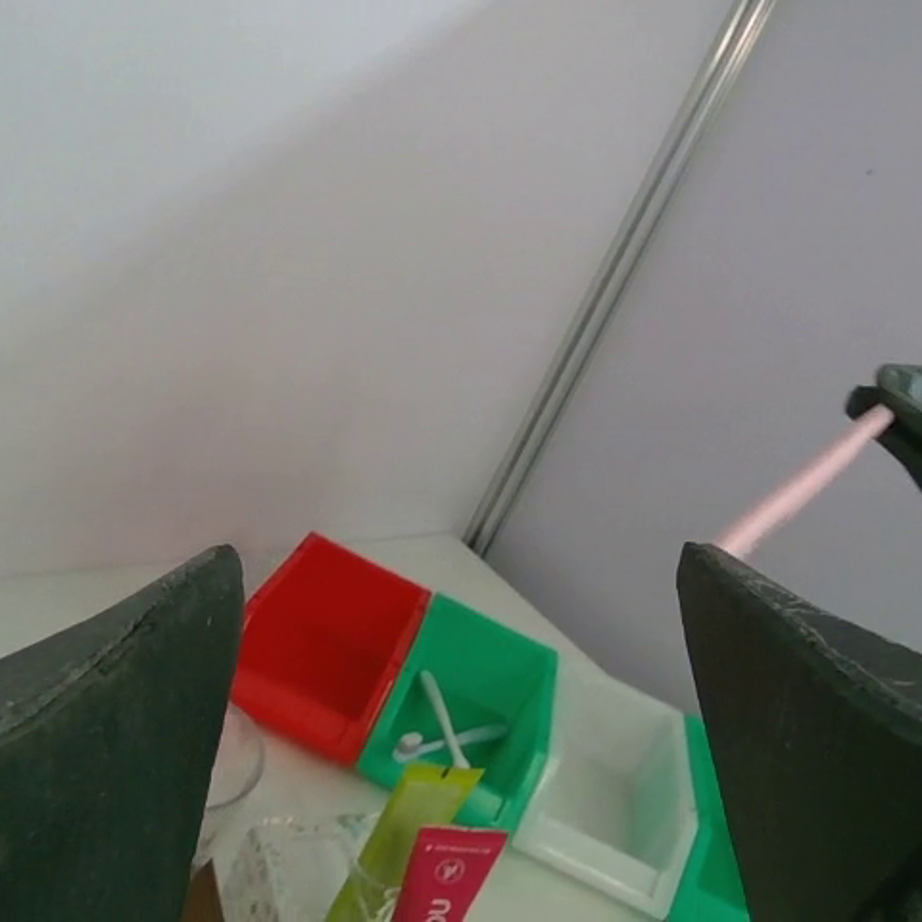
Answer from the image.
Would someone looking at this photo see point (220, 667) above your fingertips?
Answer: no
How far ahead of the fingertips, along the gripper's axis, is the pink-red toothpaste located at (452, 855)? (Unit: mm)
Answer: 24 millimeters
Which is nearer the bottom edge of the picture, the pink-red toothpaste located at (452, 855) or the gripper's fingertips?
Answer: the pink-red toothpaste located at (452, 855)
